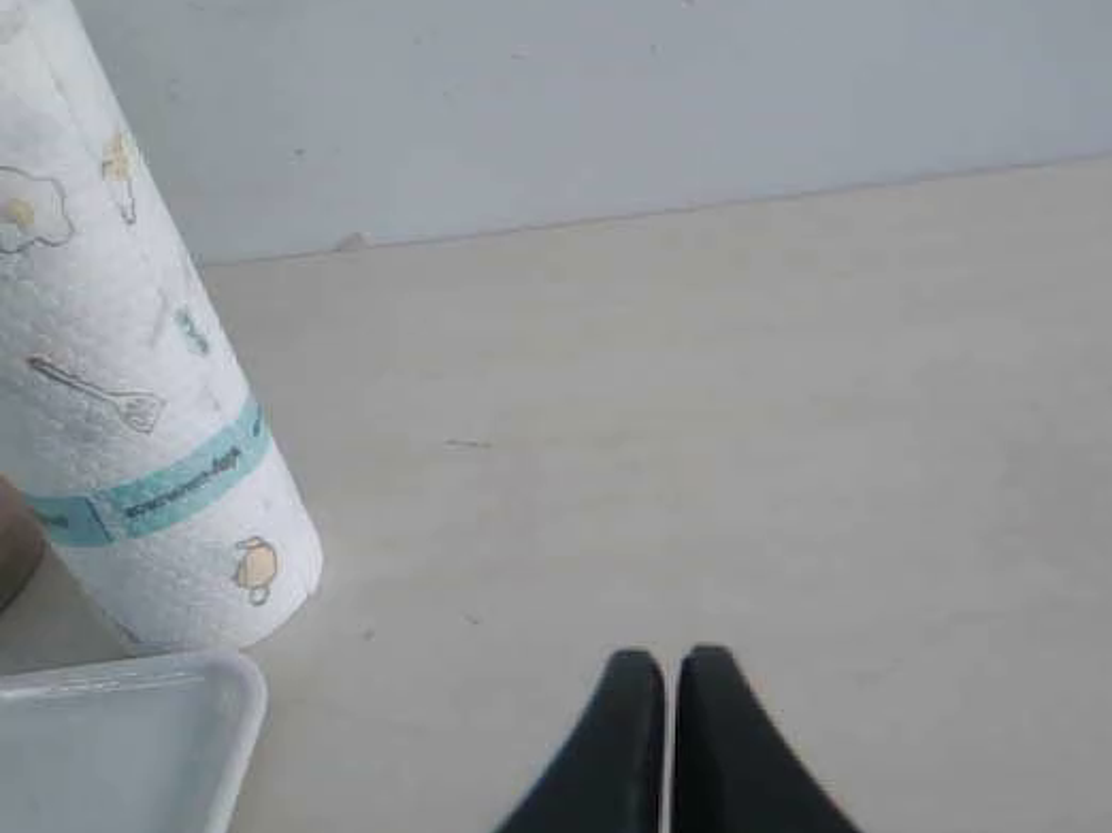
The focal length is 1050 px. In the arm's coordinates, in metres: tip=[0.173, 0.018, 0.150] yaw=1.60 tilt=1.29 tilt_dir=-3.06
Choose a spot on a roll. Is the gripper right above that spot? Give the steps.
Roll: at (128, 382)
Spot straight below the gripper: below the picture
Offset right in the picture ≈ -0.182 m
Offset up in the picture ≈ 0.198 m
Picture right, in the arm's axes = (cos(yaw), sin(yaw)) = (cos(1.60), sin(1.60)) = (-0.029, 1.000)
Picture up, in the arm's axes = (-sin(yaw), cos(yaw)) = (-1.000, -0.029)
Move = offset right × picture right + offset up × picture up = -0.182 × (-0.029, 1.000) + 0.198 × (-1.000, -0.029) = (-0.193, -0.188) m
New position = tip + move = (0.173, 0.018) + (-0.193, -0.188) = (-0.020, -0.170) m
Length of the move = √((-0.193)² + (-0.188)²) = 0.269 m
Lined up (within 0.02 m)? 0.269 ≥ 0.02, so no
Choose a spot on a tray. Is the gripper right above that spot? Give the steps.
Tray: at (120, 821)
Spot straight below the gripper: below the picture
Offset right in the picture ≈ -0.207 m
Offset up in the picture ≈ 0.121 m
Picture right, in the arm's axes = (cos(yaw), sin(yaw)) = (cos(1.60), sin(1.60)) = (-0.029, 1.000)
Picture up, in the arm's axes = (-sin(yaw), cos(yaw)) = (-1.000, -0.029)
Move = offset right × picture right + offset up × picture up = -0.207 × (-0.029, 1.000) + 0.121 × (-1.000, -0.029) = (-0.115, -0.211) m
New position = tip + move = (0.173, 0.018) + (-0.115, -0.211) = (0.058, -0.193) m
Length of the move = √((-0.115)² + (-0.211)²) = 0.240 m
Lined up (within 0.02 m)? 0.240 ≥ 0.02, so no
